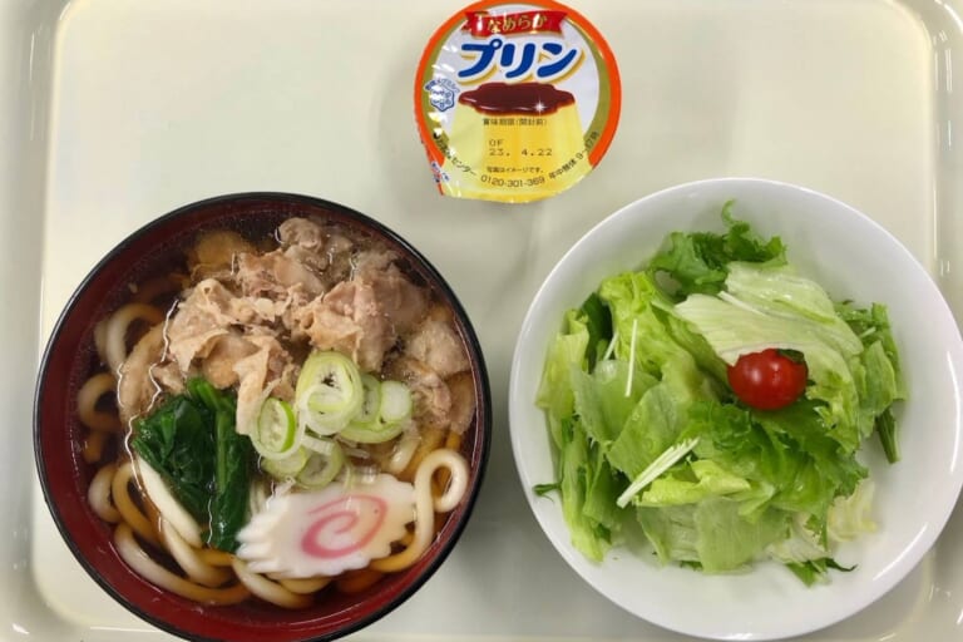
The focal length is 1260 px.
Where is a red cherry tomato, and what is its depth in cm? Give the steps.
Pixel: (768, 379)
Endpoints: (729, 378), (805, 381)
Size in pixels = √((805 − 729)² + (381 − 378)²) = 76 px
Physical size ≈ 2.7 cm
Distance = focal length × physical size ÷ size in pixels = 1260 × 2.7 ÷ 76 = 44.8 cm
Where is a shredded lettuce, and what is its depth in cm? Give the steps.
Pixel: (699, 428)
Endpoints: (541, 394), (894, 424)
Size in pixels = √((894 − 541)² + (424 − 394)²) = 354 px
Physical size ≈ 12.9 cm
Distance = focal length × physical size ÷ size in pixels = 1260 × 12.9 ÷ 354 = 45.9 cm
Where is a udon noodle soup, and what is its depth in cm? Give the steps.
Pixel: (276, 418)
Endpoints: (114, 531), (445, 305)
Size in pixels = √((445 − 114)² + (531 − 305)²) = 401 px
Physical size ≈ 14.7 cm
Distance = focal length × physical size ÷ size in pixels = 1260 × 14.7 ÷ 401 = 46.2 cm
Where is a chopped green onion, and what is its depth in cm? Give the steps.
Pixel: (327, 393)
Endpoints: (321, 434), (334, 351)
Size in pixels = √((334 − 321)² + (434 − 351)²) = 84 px
Physical size ≈ 3.0 cm
Distance = focal length × physical size ÷ size in pixels = 1260 × 3.0 ÷ 84 = 45.0 cm
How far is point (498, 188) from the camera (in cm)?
48.4
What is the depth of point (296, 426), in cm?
44.9
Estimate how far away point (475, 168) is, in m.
0.485
